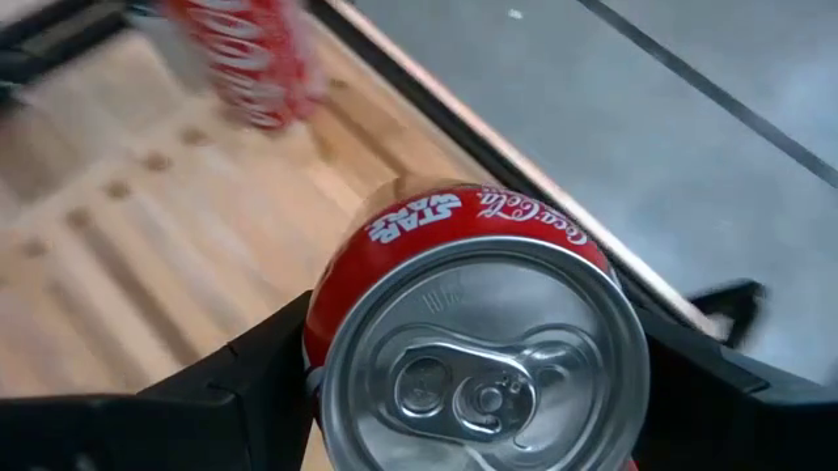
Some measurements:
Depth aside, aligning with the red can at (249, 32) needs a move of 3.7 inches to the left and 2.9 inches up.
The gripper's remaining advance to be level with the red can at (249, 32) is 4.7 inches.
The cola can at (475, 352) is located 1.6 inches from the end effector's fingertips.
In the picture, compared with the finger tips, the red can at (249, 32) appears higher.
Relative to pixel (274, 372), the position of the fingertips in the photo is higher.
